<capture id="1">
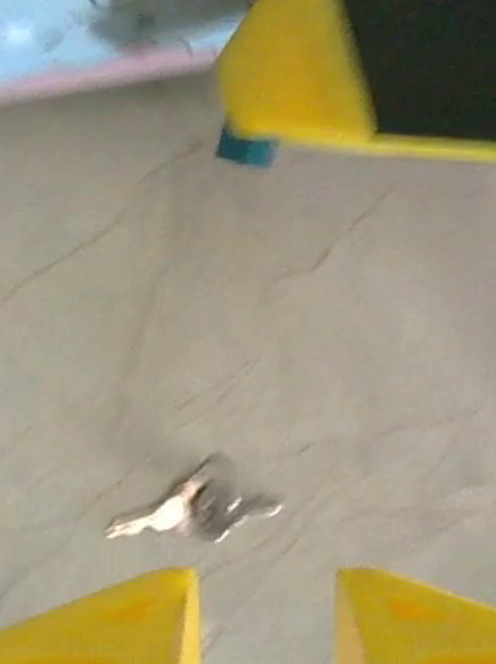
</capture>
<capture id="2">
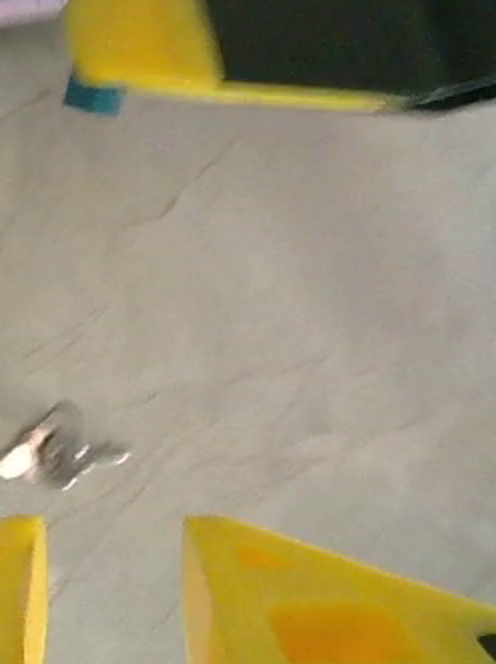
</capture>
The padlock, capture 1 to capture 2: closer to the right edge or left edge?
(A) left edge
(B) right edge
(A)

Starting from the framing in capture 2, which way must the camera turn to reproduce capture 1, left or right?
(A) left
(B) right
(A)

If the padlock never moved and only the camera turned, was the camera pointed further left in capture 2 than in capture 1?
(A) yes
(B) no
(B)

